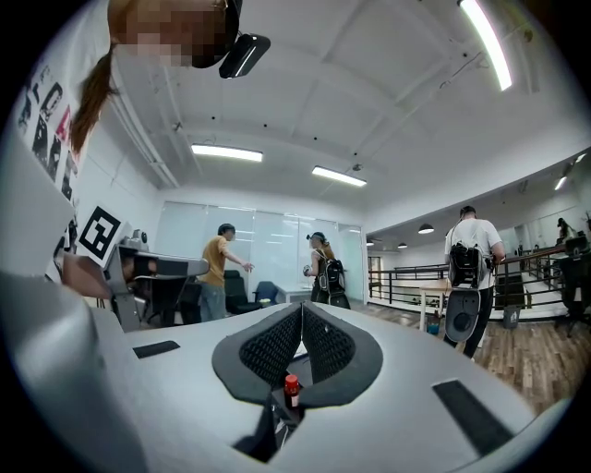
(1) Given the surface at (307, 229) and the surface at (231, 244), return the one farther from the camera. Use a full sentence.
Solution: Of the surface at (307, 229) and the surface at (231, 244), the more remote from the camera is the surface at (307, 229).
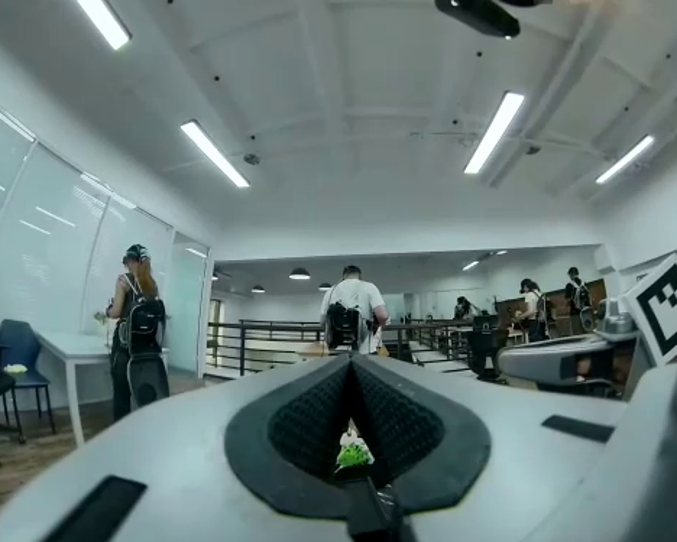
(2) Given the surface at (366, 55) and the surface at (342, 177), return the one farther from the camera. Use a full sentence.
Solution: Of the surface at (366, 55) and the surface at (342, 177), the more remote from the camera is the surface at (342, 177).
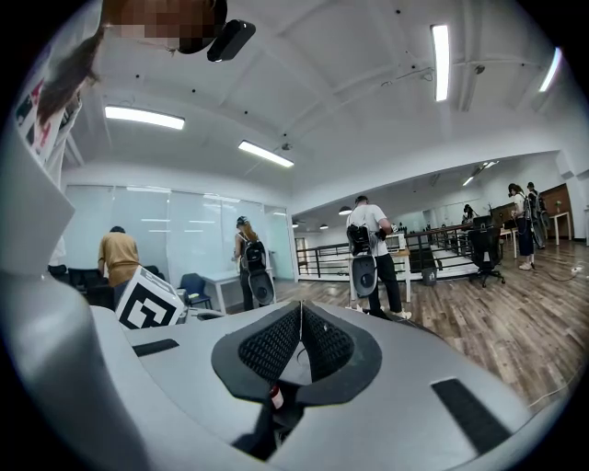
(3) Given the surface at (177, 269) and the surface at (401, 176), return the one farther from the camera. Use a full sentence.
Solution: Of the surface at (177, 269) and the surface at (401, 176), the more remote from the camera is the surface at (401, 176).
